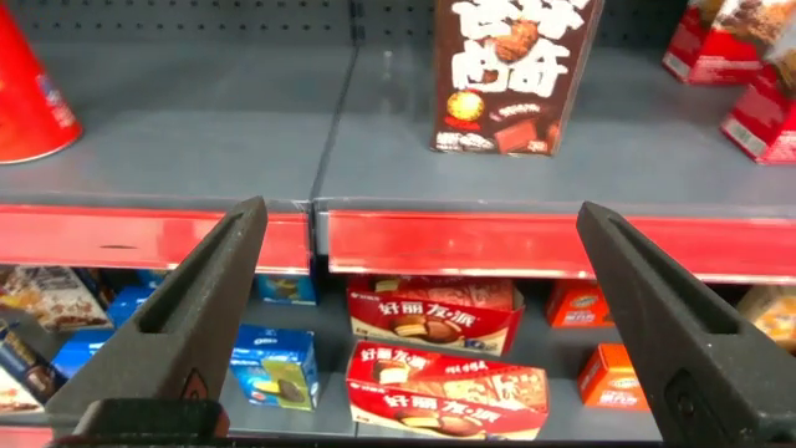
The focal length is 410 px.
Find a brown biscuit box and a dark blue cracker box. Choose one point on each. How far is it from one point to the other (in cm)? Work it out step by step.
Brown biscuit box: pixel (513, 44), depth ≈ 25.1 cm
Dark blue cracker box: pixel (271, 362), depth ≈ 50.7 cm
Difference across the image ≈ 36.4 cm
Depth difference = 50.7 - 25.1 = 25.6 cm
Straight-line distance = √(difference across the image² + depth difference²) = √(36.4² + 25.6²) = 44.5 cm
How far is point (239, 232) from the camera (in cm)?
10.4
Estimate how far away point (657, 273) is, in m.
0.094
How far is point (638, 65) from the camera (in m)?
0.435
